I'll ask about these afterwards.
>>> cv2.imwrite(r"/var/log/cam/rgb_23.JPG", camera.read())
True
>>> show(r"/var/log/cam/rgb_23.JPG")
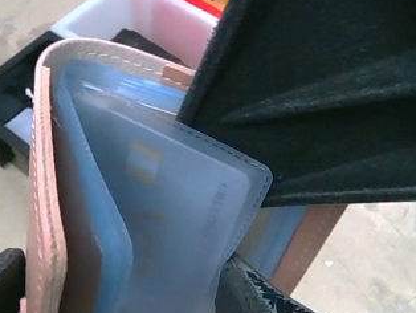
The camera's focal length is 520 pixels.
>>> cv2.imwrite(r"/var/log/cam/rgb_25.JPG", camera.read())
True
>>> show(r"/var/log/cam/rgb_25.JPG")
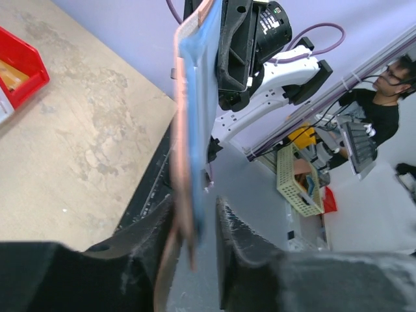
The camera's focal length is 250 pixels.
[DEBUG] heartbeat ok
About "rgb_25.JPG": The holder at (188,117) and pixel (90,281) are 8 cm apart.
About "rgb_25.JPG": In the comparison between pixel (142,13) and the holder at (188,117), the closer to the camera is the holder at (188,117).
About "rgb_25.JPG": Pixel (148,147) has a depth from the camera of 67 cm.
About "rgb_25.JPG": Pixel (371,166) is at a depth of 88 cm.
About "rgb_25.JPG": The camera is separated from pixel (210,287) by 56 cm.
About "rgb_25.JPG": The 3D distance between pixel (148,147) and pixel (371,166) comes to 76 cm.
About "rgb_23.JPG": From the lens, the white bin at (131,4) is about 58 cm away.
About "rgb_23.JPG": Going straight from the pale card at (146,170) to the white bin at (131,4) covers 49 cm.
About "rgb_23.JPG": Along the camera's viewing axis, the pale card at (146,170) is 13 cm out.
